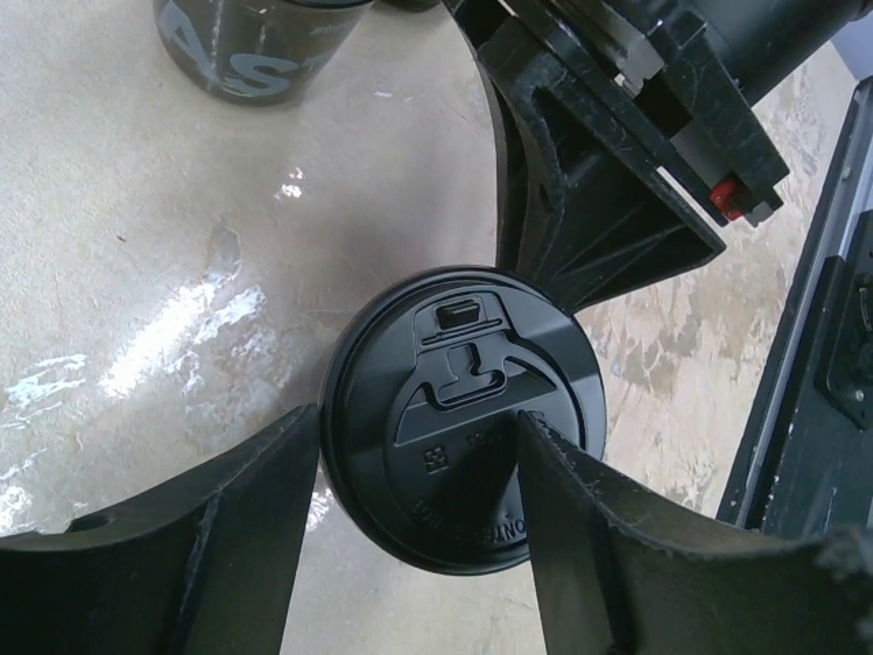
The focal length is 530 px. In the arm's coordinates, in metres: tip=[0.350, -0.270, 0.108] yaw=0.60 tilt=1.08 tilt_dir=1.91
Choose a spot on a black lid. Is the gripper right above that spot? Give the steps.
Black lid: pixel (459, 348)
Spot straight below the gripper: (414, 419)
Error right in the picture ≈ 0.011 m
Error up in the picture ≈ 0.020 m
Picture right, in the arm's axes = (cos(yaw), sin(yaw)) = (cos(0.60), sin(0.60)) = (0.825, 0.565)
Picture up, in the arm's axes = (-sin(yaw), cos(yaw)) = (-0.565, 0.825)
Move = error right * picture right + error up * picture up = 0.011 * (0.825, 0.565) + 0.020 * (-0.565, 0.825) = (-0.002, 0.023) m
New position = tip + move = (0.350, -0.270) + (-0.002, 0.023) = (0.348, -0.247) m
Length of the move = sqrt((-0.002)^2 + 0.023^2) = 0.023 m
Lined up (within 0.02 m)? 0.023 >= 0.02, so no
